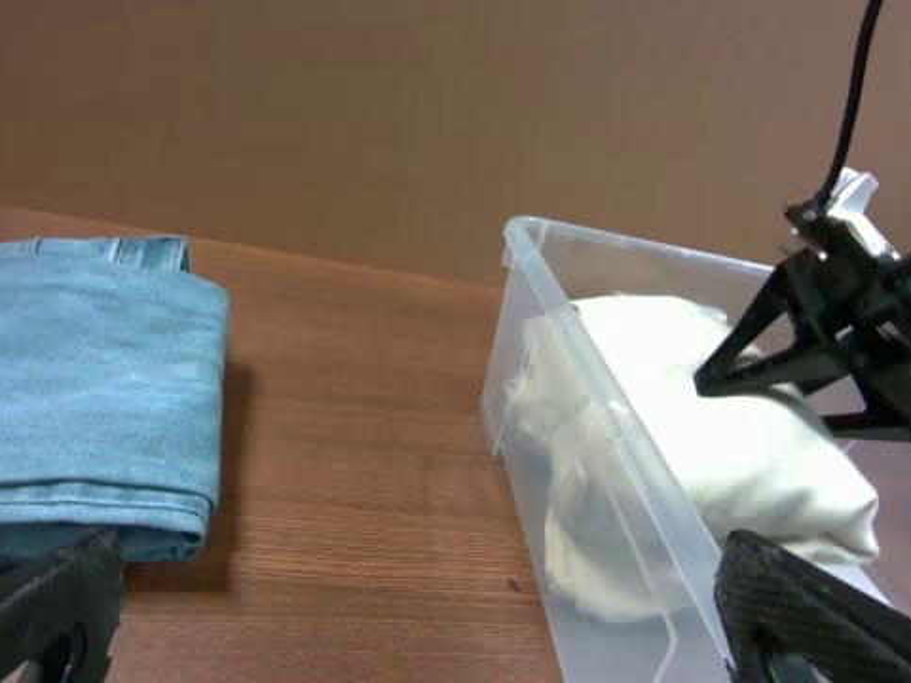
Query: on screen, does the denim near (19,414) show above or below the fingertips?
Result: In the picture, the denim near (19,414) is above the fingertips.
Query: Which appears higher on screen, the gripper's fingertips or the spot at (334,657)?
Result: The gripper's fingertips are higher in the shot.
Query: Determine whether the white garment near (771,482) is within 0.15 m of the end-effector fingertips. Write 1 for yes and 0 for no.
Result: 0
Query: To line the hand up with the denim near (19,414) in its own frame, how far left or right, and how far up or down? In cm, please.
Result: To center the denim near (19,414) on the tool axis, the gripper moves 18.4 cm to the left and 7.9 cm down.
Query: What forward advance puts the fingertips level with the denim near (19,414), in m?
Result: The denim near (19,414): 0.163 m.
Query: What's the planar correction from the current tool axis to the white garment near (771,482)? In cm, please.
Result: It's 16.0 cm to the right and 11.0 cm down.
